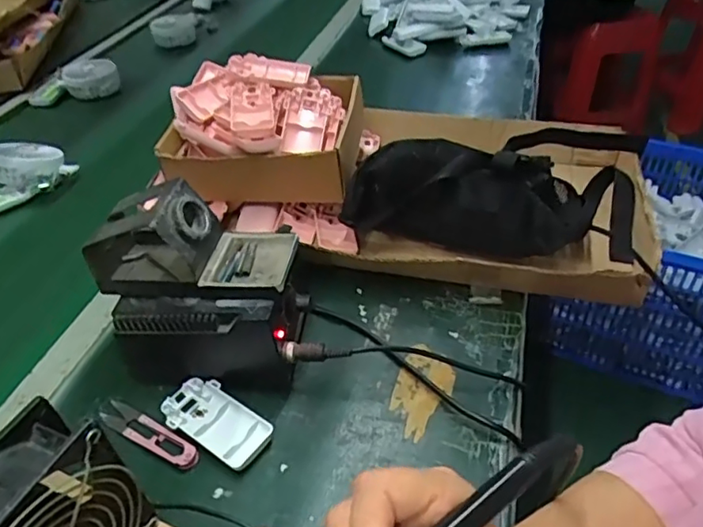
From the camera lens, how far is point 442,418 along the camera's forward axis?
1.592 ft

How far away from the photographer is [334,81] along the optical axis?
72.2 centimetres

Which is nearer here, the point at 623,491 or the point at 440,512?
the point at 440,512

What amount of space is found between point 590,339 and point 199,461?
1089mm

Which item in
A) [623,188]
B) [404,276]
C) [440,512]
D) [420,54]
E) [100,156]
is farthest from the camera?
[420,54]

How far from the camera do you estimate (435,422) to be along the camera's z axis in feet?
1.583

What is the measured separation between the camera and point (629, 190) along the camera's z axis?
69.2 centimetres

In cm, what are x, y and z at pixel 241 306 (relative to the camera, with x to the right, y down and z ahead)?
(-8.8, 3.5, 46.2)

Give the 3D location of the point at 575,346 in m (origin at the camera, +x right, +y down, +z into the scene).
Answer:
(0.523, 0.195, 1.342)

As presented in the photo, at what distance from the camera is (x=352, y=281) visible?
614mm

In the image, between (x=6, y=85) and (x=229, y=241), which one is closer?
(x=229, y=241)

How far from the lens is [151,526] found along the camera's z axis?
0.367 m

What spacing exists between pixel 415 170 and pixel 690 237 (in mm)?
965

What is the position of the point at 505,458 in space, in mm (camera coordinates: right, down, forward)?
(122, 155, 456)

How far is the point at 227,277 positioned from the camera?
0.477m

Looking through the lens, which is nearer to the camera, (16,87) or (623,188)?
(623,188)

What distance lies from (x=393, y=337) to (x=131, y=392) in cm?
24.6

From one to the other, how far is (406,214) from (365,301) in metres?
0.100

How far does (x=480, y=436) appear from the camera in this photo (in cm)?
47.2

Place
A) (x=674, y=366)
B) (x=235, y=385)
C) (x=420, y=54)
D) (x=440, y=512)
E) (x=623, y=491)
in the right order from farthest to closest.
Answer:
1. (x=674, y=366)
2. (x=420, y=54)
3. (x=235, y=385)
4. (x=623, y=491)
5. (x=440, y=512)

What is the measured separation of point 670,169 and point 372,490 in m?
1.431

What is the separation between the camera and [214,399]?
0.497 metres

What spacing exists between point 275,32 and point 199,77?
2.589 ft
